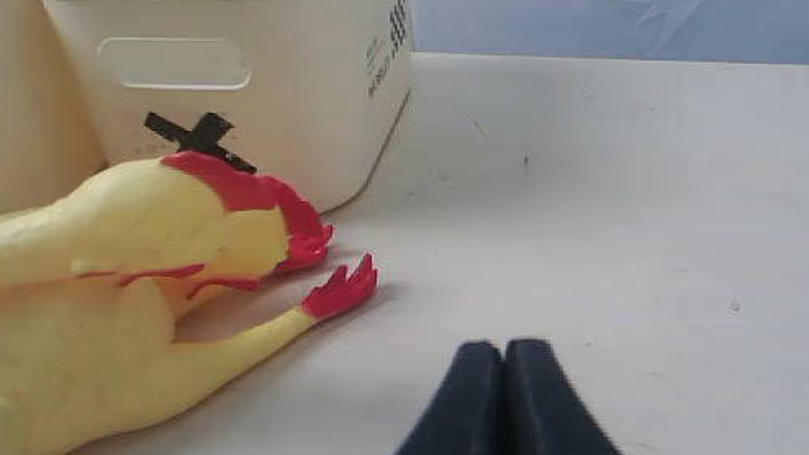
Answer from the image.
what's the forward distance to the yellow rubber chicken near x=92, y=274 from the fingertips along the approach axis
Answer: Roughly 172 mm
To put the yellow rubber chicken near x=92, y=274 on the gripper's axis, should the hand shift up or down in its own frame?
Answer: Down
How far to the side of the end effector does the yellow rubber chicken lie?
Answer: Left by 150 mm
